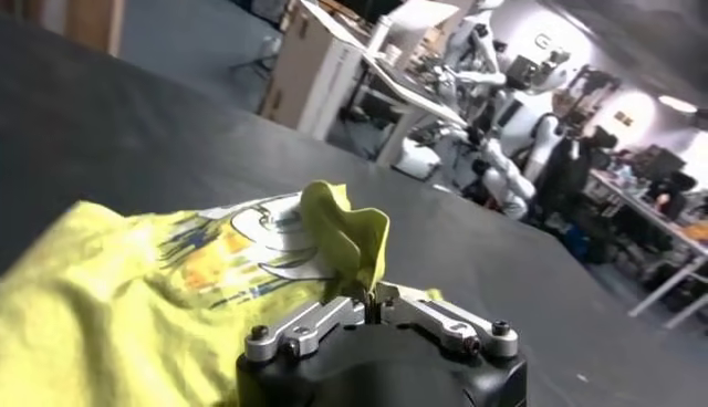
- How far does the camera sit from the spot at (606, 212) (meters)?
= 3.3
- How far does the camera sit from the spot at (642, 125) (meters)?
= 5.0
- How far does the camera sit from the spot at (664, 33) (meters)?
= 5.0
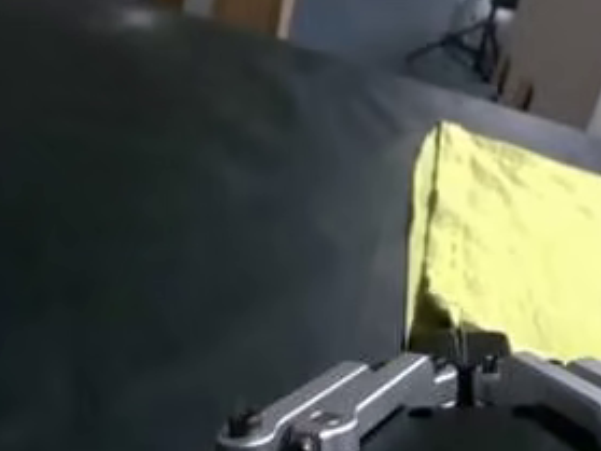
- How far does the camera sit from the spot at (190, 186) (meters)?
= 0.4
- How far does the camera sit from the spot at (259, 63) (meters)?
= 0.5
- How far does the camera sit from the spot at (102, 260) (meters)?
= 0.3
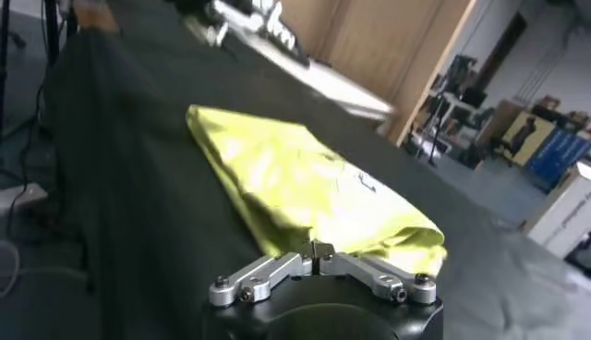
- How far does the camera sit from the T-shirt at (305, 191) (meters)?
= 0.3
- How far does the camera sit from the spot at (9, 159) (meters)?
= 1.1
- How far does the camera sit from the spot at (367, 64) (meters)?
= 1.7
